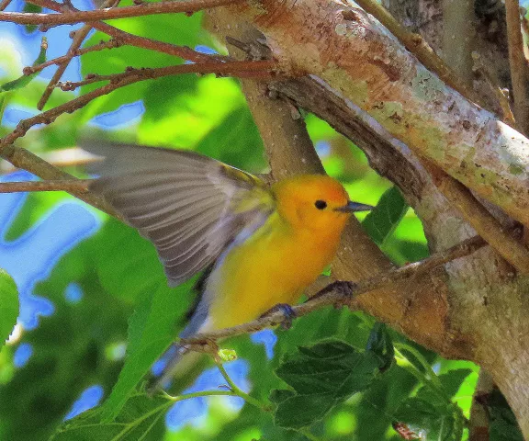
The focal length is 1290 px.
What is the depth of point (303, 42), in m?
0.344
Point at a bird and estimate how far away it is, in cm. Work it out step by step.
Position in the image: (224, 228)
Edge pixels: (92, 181), (323, 266)
Size in pixels = √((323 − 92)² + (266 − 181)²) = 246 px
Physical size ≈ 8.6 cm
Distance from the camera = focal length × physical size ÷ size in pixels = 1290 × 8.6 ÷ 246 = 45.1 cm
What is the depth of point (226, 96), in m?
0.520
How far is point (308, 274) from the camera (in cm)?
46.1
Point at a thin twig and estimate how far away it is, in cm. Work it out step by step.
Position in the image: (341, 297)
Edge pixels: (181, 344), (484, 244)
Size in pixels = √((484 − 181)² + (344 − 244)²) = 319 px
Physical size ≈ 9.6 cm
Distance from the camera = focal length × physical size ÷ size in pixels = 1290 × 9.6 ÷ 319 = 38.8 cm
